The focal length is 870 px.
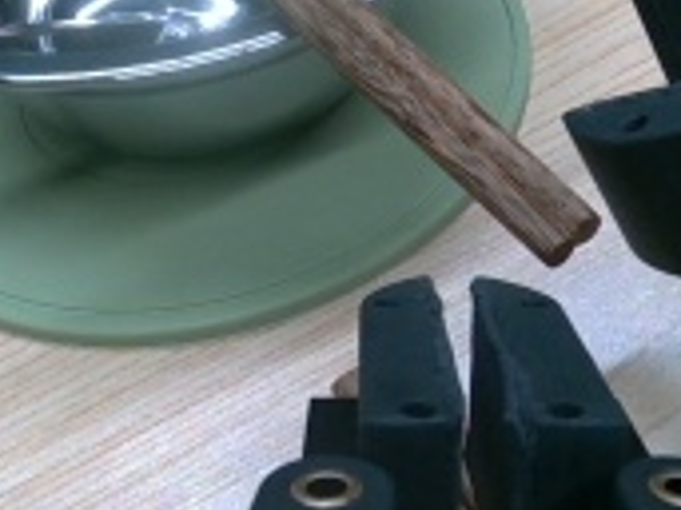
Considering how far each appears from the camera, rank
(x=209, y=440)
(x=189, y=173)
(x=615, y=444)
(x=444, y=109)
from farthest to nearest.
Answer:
(x=189, y=173)
(x=209, y=440)
(x=444, y=109)
(x=615, y=444)

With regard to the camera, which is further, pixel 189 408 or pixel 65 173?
pixel 65 173

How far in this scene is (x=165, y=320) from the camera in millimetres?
166

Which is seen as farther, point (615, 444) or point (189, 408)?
point (189, 408)

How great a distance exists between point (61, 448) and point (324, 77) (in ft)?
0.284

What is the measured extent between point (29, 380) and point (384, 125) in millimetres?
90

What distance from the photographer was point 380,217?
0.576 ft

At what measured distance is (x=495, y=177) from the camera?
106 millimetres

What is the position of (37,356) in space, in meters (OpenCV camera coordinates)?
(-0.059, 0.020, 0.169)

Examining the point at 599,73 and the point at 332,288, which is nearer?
the point at 332,288

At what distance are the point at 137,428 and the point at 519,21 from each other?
130 millimetres

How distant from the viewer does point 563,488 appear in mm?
68

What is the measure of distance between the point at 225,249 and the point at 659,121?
0.099 meters

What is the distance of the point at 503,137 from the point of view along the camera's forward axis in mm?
110

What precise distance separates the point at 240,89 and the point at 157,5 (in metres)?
0.063

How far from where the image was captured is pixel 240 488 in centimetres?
14.6

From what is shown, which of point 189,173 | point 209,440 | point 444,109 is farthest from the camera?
point 189,173

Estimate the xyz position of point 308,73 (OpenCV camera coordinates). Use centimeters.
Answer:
(-0.6, -3.4, 16.8)

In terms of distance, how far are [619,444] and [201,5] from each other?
17.0cm

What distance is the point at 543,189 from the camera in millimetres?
103

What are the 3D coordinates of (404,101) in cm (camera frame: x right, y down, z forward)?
(0.9, -2.0, 11.7)

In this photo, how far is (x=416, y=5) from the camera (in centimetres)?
21.5

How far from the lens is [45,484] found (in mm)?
151
